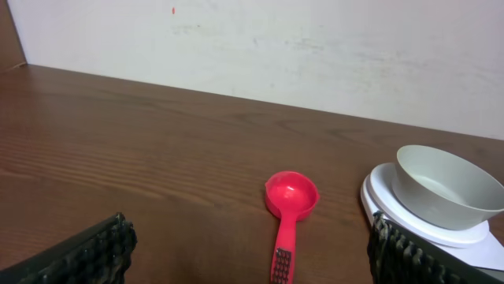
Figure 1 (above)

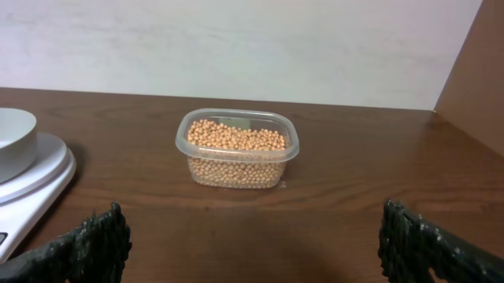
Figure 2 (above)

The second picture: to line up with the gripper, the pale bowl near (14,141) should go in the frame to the right.
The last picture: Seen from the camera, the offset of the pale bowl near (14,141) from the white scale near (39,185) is 0.01 meters left, 0.05 meters up and 0.02 meters back.
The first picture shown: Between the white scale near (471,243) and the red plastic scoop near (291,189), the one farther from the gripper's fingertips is the white scale.
